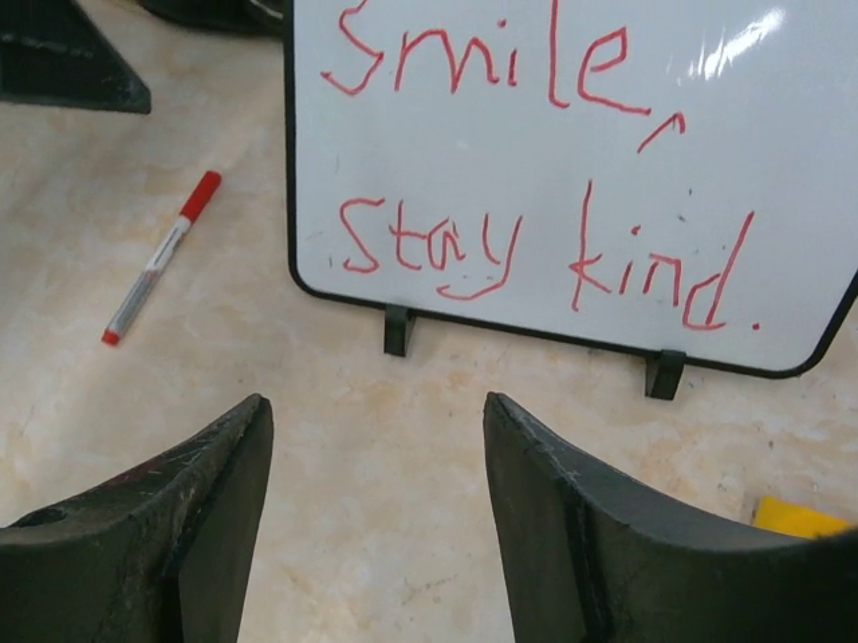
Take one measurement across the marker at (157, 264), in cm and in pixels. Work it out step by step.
Physical size ~ 14.0 cm
Edge pixels: (107, 344), (215, 173)
Apparent size = sqrt((215 - 107)**2 + (344 - 173)**2) = 202 px
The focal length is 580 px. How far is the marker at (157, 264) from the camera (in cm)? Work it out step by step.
Distance = focal length * physical size / apparent size = 580 * 14.0 / 202 = 40.2 cm
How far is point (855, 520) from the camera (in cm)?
31.2
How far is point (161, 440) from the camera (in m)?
0.345
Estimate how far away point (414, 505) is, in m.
0.325
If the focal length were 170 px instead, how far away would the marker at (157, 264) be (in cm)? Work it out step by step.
Distance = focal length * physical size / apparent size = 170 * 14.0 / 202 = 11.8 cm
